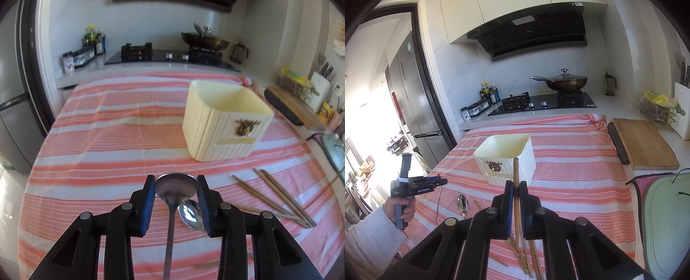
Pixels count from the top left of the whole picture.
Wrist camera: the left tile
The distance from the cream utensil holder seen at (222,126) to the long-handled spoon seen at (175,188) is 15.3 centimeters.
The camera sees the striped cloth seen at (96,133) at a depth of 31.3 centimeters.
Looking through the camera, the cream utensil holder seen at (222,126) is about 22.2 centimeters away.
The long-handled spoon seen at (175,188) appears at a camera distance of 10.6 centimeters.
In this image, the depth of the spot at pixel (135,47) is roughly 71.1 centimeters.
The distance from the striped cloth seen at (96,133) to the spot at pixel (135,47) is 67.9 centimeters.
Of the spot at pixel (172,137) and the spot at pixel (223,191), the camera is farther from the spot at pixel (172,137).
